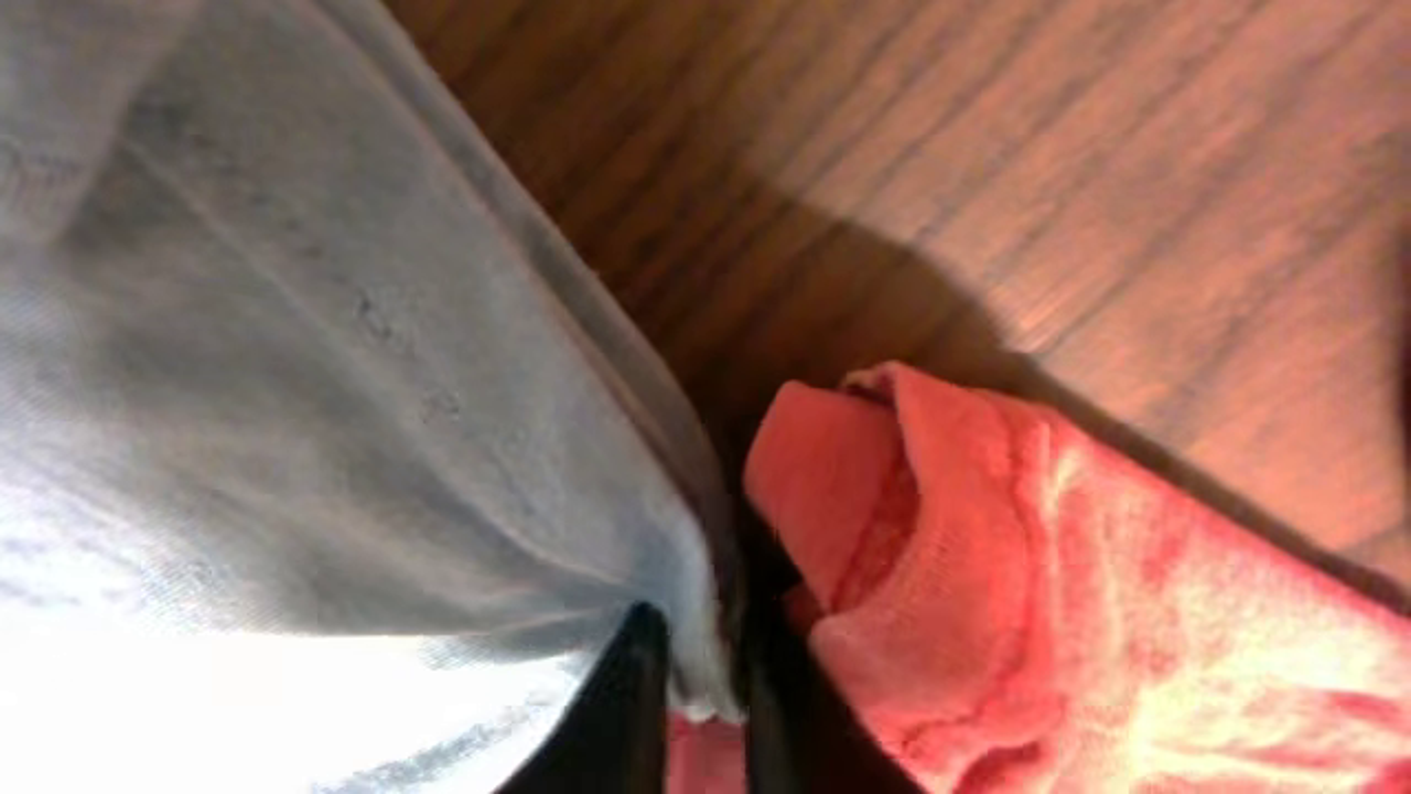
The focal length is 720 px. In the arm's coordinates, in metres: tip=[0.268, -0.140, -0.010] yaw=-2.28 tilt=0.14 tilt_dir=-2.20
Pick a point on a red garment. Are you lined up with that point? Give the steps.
Red garment: at (1037, 596)
Going straight down, the gripper lands at: (697, 656)
Offset right in the image: about 0.035 m
Offset up in the image: about 0.019 m
Image right, in the arm's axes = (cos(yaw), sin(yaw)) = (cos(-2.28), sin(-2.28)) = (-0.651, -0.759)
Image up, in the arm's axes = (-sin(yaw), cos(yaw)) = (0.759, -0.651)
Move = offset right * image right + offset up * image up = 0.035 * (-0.651, -0.759) + 0.019 * (0.759, -0.651) = (-0.008, -0.039) m
New position = tip + move = (0.268, -0.140) + (-0.008, -0.039) = (0.260, -0.179) m
Length of the move = sqrt((-0.008)^2 + (-0.039)^2) = 0.040 m
Lined up (within 0.02 m)? 0.040 >= 0.02, so no
